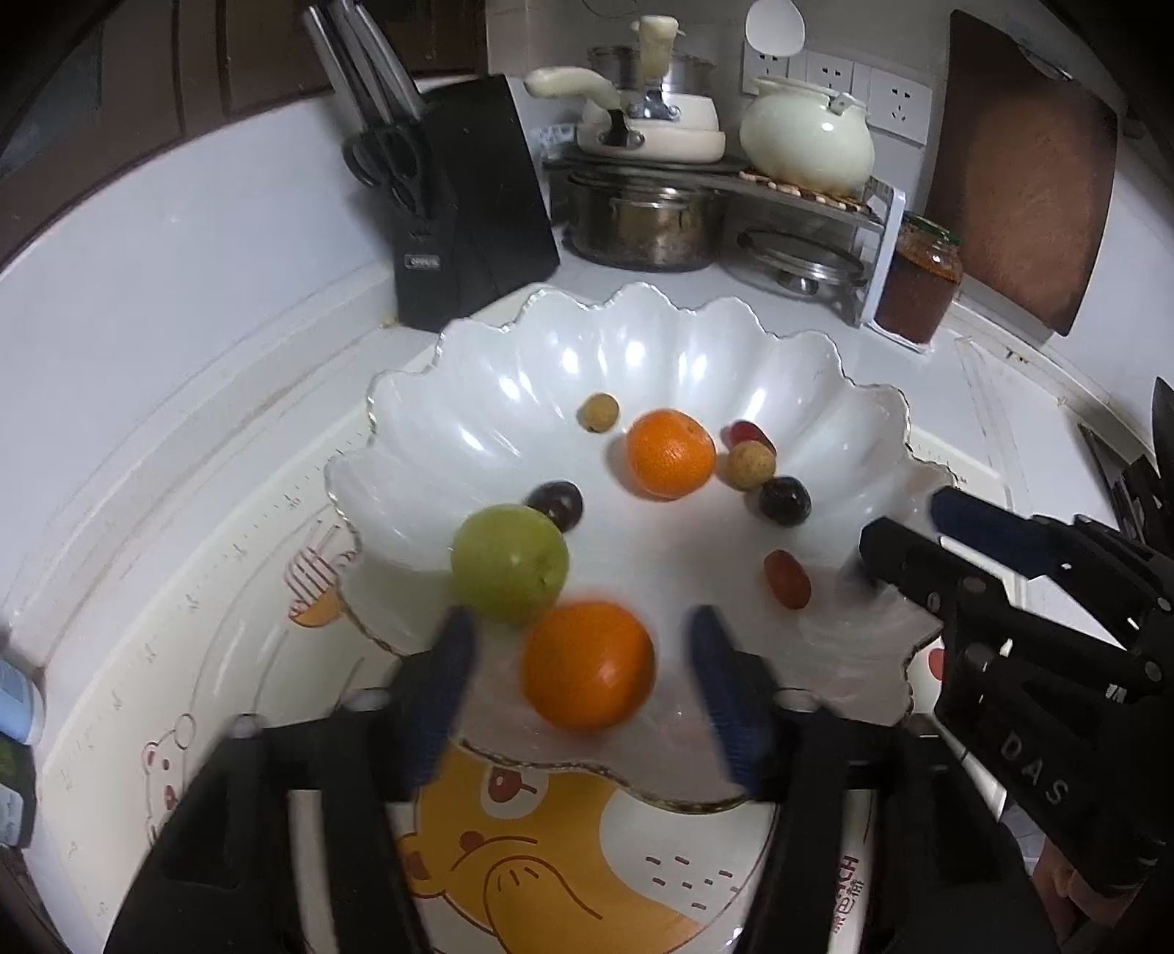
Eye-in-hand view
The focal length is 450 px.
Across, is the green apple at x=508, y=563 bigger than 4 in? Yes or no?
no
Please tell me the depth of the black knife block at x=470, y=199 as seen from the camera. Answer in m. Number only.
0.296
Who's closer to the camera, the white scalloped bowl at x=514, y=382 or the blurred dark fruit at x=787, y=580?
blurred dark fruit
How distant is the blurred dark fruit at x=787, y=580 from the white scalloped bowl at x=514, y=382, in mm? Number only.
185
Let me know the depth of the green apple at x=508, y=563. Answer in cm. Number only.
16.6
